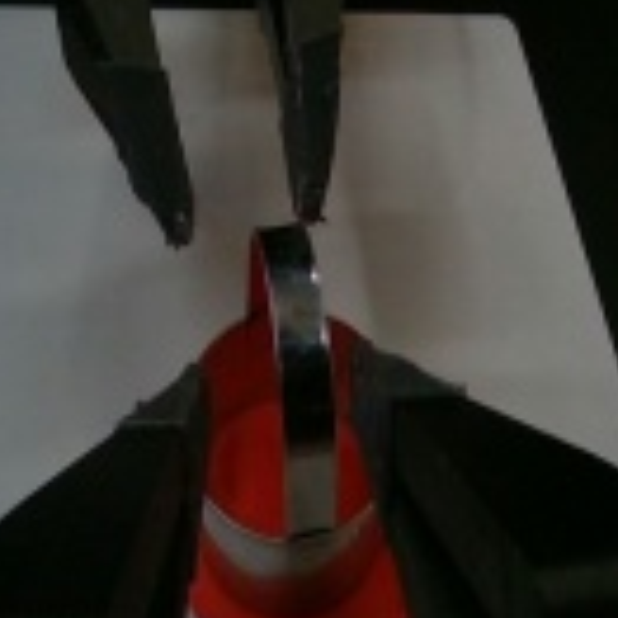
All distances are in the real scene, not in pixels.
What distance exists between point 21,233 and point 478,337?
0.169 m

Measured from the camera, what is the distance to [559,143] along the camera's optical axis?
0.307m

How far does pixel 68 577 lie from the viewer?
0.077m

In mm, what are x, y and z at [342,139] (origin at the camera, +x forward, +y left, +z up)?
(304, -13, 53)

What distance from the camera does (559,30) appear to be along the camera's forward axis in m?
0.347

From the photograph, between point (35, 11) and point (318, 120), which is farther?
point (35, 11)

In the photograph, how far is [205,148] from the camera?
299 millimetres

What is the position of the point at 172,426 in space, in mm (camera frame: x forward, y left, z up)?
(112, 21, -13)

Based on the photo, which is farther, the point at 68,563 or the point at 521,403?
the point at 521,403

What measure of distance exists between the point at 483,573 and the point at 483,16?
0.298m

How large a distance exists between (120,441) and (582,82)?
280 millimetres

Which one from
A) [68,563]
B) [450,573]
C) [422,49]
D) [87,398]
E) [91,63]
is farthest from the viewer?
[422,49]

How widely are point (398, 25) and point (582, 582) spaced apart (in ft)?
0.967

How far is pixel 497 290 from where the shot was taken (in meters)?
0.266

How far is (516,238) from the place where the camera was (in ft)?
0.915

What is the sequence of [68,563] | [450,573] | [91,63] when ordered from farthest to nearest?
1. [91,63]
2. [450,573]
3. [68,563]

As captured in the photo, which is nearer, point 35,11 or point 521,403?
point 521,403

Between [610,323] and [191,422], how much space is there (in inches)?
7.39

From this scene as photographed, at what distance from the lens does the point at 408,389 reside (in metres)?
0.121

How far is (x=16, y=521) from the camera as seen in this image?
0.286 ft

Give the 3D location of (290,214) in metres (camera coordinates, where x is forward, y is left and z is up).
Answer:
(0.281, 0.007, 0.027)

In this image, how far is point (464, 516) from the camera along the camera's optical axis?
0.092 m

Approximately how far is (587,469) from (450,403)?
2.6 cm
